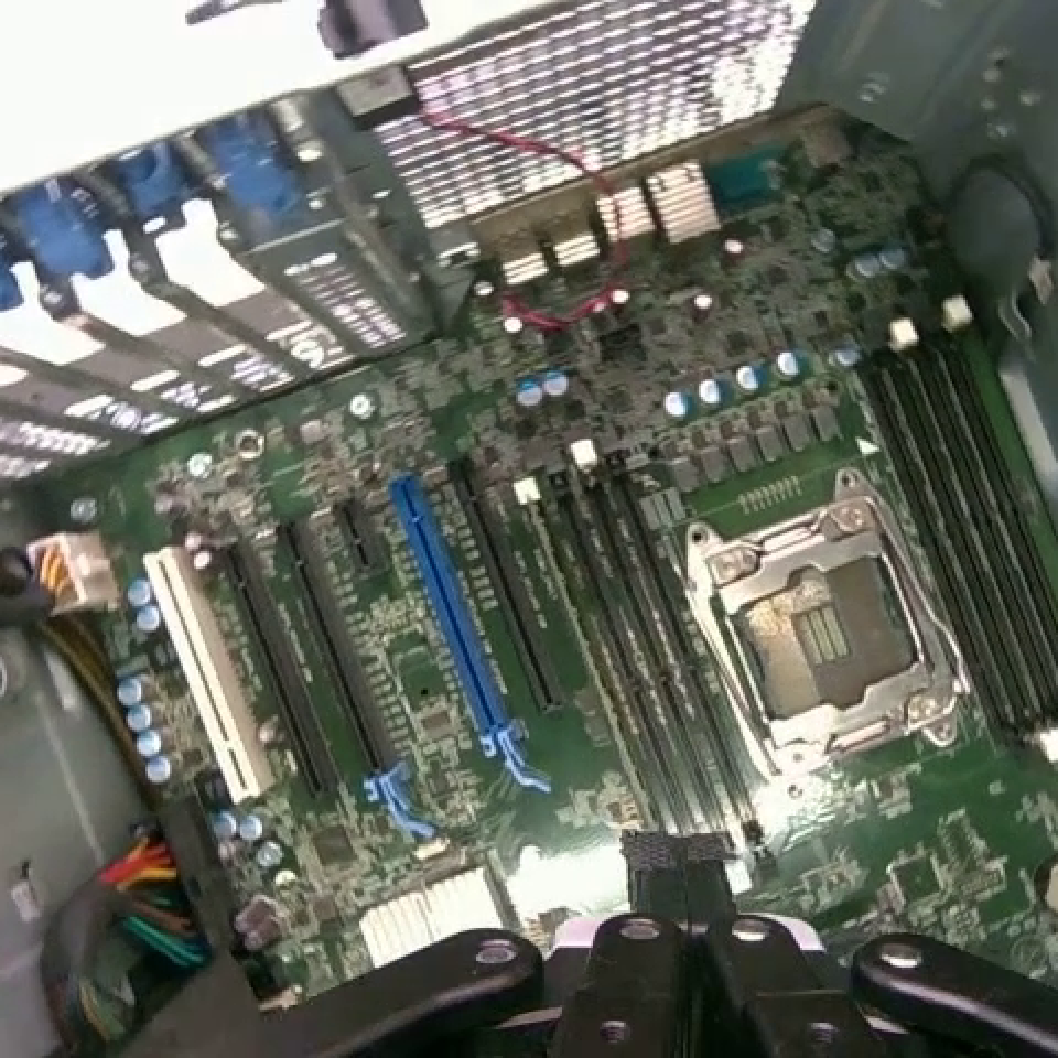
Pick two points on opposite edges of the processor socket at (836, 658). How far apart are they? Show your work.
True size ≈ 8.3 cm
Endpoints: (782, 524), (872, 747)
Size in the image = √((872 - 782)² + (747 - 524)²) = 240 px
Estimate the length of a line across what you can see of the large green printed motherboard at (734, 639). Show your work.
True size ≈ 30.3 cm
Endpoints: (220, 846), (1043, 515)
Size in the image = √((1043 - 220)² + (846 - 515)²) = 887 px
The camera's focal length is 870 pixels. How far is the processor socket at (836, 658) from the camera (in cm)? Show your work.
Distance = focal length × true size / size in the image = 870 × 8.3 / 240 = 30.1 cm
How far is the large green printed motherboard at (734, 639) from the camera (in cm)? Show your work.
Distance = focal length × true size / size in the image = 870 × 30.3 / 887 = 29.7 cm
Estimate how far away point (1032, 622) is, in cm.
30.5
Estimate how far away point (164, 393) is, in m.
0.26
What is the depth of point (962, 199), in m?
0.29
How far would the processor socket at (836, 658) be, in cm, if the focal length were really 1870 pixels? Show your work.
Distance = focal length × true size / size in the image = 1870 × 8.3 / 240 = 64.7 cm
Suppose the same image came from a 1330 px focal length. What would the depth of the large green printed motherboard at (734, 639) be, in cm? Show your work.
Distance = focal length × true size / size in the image = 1330 × 30.3 / 887 = 45.4 cm
